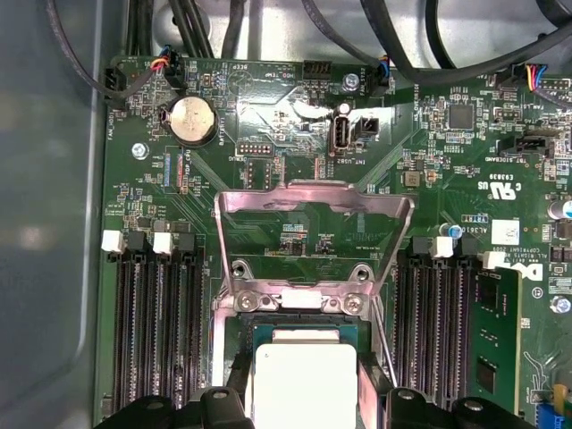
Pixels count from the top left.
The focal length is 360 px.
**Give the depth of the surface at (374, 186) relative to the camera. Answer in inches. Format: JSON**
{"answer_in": 6.4}

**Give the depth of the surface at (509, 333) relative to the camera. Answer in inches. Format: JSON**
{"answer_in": 5.2}

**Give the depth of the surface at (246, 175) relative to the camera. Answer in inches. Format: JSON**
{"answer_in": 6.4}

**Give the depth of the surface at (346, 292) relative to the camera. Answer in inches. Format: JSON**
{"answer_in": 6.2}

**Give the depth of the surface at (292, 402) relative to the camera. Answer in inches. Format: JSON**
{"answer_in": 5.5}

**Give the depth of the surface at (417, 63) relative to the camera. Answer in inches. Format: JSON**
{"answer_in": 7.0}

